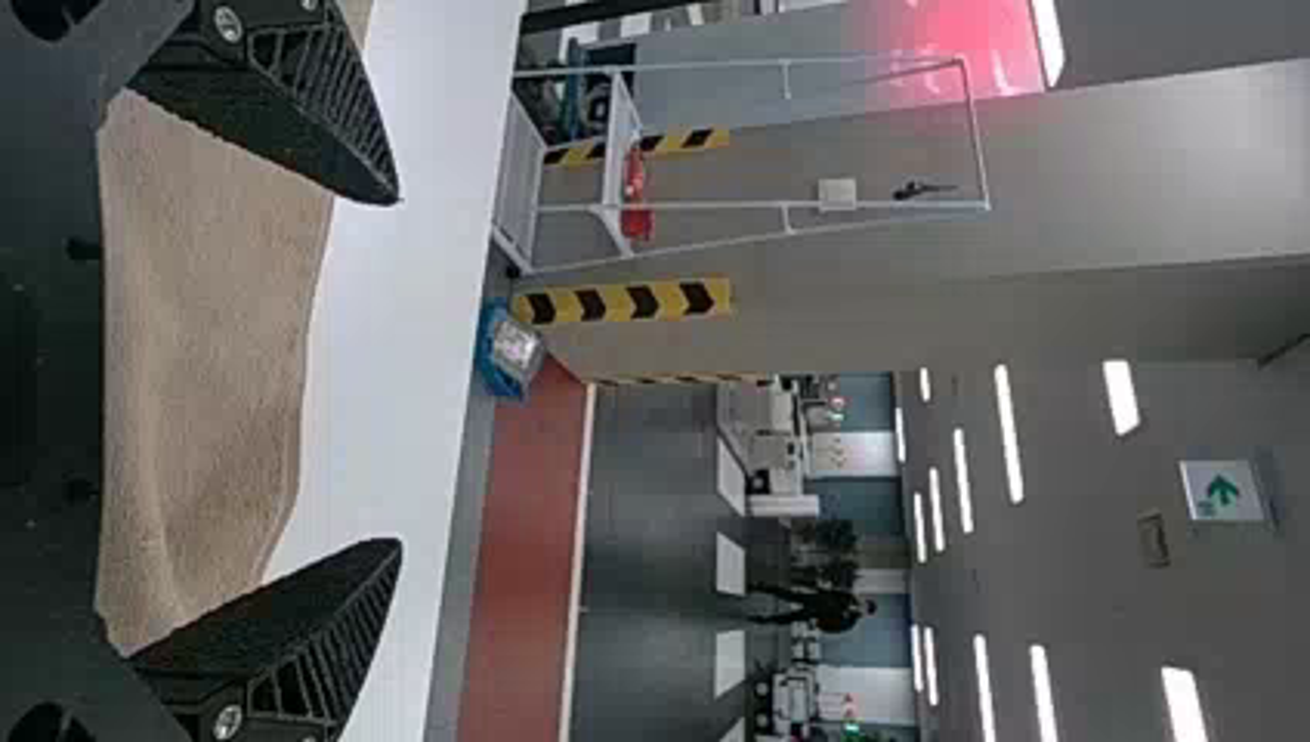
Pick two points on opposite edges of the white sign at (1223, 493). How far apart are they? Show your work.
Real size ≈ 21.8 cm
Edge pixels: (1223, 462), (1223, 520)
Size in pixels = 520 - 462 = 58 px
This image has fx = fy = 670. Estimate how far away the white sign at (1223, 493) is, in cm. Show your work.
Depth = focal length · real size / size in pixels = 670 · 21.8 / 58 = 251.8 cm
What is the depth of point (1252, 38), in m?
2.467
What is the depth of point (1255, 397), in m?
2.524
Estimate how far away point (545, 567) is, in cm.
266.2
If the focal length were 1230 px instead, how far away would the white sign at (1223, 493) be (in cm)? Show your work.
Depth = focal length · real size / size in pixels = 1230 · 21.8 / 58 = 462.3 cm
